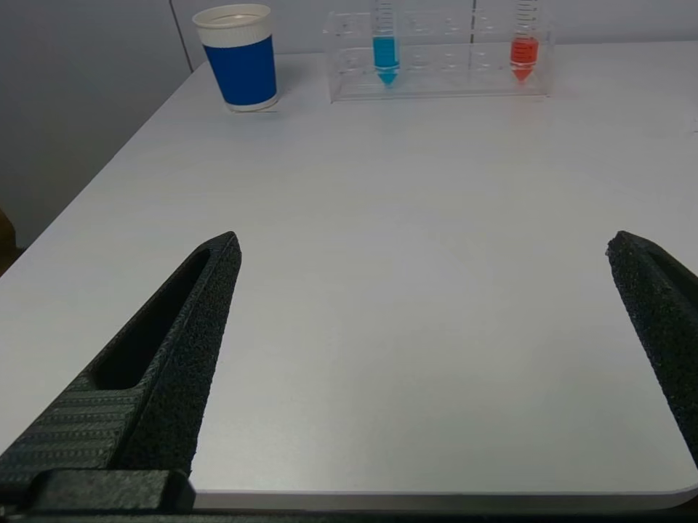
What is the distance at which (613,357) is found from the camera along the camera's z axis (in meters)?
0.24

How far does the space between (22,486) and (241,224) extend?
1.005 ft

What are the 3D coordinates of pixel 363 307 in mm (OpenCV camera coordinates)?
(10, 28, 285)

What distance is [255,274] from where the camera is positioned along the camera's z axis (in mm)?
317

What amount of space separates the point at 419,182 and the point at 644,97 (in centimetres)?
29.2

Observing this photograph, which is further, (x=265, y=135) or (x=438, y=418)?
(x=265, y=135)

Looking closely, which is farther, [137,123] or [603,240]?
[137,123]

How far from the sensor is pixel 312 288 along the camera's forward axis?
0.30 metres

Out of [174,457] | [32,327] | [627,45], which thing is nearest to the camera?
[174,457]

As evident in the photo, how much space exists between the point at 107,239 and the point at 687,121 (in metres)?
0.52

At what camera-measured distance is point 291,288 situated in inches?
11.96

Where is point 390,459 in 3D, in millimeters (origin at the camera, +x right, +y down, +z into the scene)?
(19, 90, 213)

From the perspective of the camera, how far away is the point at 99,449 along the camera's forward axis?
2.66 inches

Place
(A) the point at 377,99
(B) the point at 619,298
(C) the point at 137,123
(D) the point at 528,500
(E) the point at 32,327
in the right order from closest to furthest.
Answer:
1. (D) the point at 528,500
2. (B) the point at 619,298
3. (E) the point at 32,327
4. (A) the point at 377,99
5. (C) the point at 137,123

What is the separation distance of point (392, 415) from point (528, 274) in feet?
0.42

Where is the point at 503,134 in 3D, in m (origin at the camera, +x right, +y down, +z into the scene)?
(0.148, -0.122, 0.435)

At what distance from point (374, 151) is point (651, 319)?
0.36 metres

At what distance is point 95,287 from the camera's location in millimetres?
326

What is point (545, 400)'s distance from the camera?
0.736ft

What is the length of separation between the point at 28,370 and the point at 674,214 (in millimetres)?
428

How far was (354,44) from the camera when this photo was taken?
0.51m

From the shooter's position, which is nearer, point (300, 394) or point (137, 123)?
point (300, 394)

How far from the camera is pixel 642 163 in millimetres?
375
